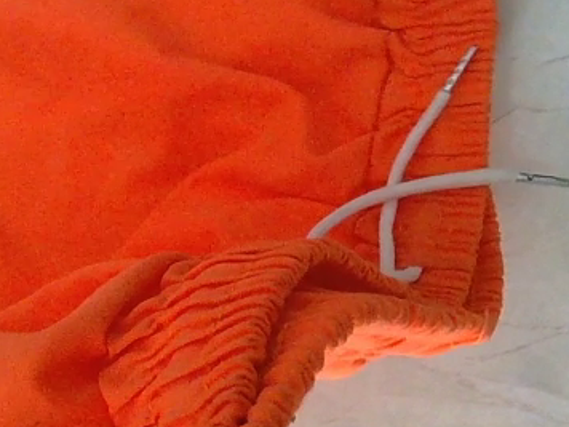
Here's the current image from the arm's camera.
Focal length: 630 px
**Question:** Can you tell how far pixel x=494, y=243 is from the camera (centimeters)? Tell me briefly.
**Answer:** In this image, the depth of pixel x=494, y=243 is roughly 24.1 cm.

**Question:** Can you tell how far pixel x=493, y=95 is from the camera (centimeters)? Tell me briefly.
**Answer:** In this image, the depth of pixel x=493, y=95 is roughly 24.7 cm.

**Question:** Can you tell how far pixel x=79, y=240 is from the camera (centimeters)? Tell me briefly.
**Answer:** In this image, the depth of pixel x=79, y=240 is roughly 32.2 cm.

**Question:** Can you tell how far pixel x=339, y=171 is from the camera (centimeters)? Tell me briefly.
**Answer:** In this image, the depth of pixel x=339, y=171 is roughly 26.0 cm.

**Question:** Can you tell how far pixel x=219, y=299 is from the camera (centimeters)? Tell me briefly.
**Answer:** In this image, the depth of pixel x=219, y=299 is roughly 12.5 cm.

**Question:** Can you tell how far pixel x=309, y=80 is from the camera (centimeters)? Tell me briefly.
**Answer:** In this image, the depth of pixel x=309, y=80 is roughly 26.7 cm.

